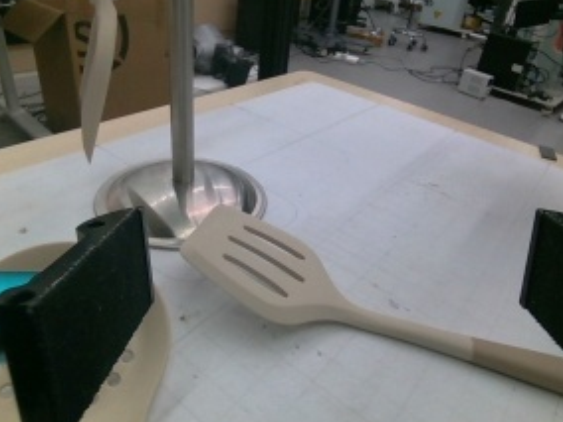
I want to know how far the spatula at 270,270 is from the camera. Give it in m. Digits only.
0.281
Now determine: the surface at 117,105 or the surface at 381,165, which is farther from the camera?
surface at 117,105
Which is closer to the camera if you compare the surface at 556,72 and the surface at 268,312?
surface at 268,312
How far apart are the spatula at 270,270 and the surface at 332,284 in real space, point to point, in m? Digits only.
0.046
distance camera the surface at 262,250
Give it in m. Digits only.
0.291
Give me the direct distance from the surface at 556,72 to the surface at 480,16. Give it in m. Digits only.
2.098
Which is the more faraway one, the surface at 480,16 or the surface at 332,284?
surface at 480,16
